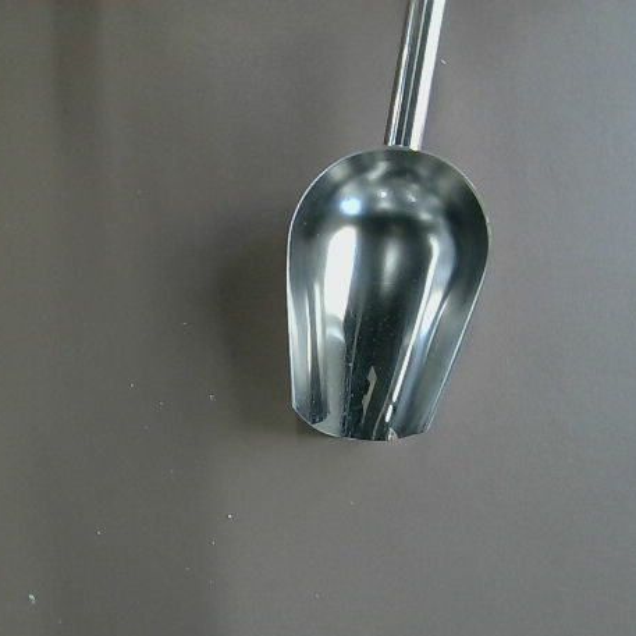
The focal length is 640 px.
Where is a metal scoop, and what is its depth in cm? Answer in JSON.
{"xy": [388, 237], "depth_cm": 32.3}
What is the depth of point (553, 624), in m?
0.33
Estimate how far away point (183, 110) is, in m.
0.36
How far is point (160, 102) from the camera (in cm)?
35.6
